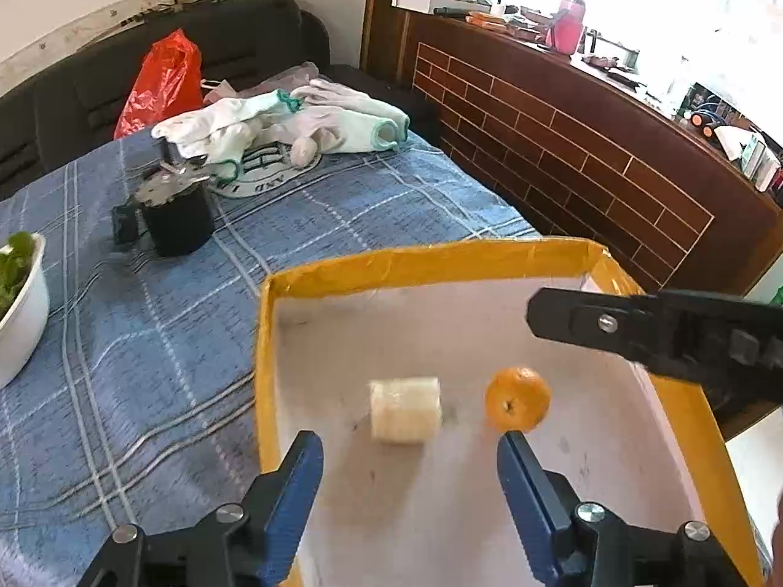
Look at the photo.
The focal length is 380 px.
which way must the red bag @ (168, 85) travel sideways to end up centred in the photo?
Right
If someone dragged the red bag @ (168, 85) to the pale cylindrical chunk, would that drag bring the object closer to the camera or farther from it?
Closer
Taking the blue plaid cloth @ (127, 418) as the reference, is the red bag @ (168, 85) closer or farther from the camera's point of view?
Farther
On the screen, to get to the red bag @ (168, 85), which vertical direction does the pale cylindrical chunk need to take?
Up
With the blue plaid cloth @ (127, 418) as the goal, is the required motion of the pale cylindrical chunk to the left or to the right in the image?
Left
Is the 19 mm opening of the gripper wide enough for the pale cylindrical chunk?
No
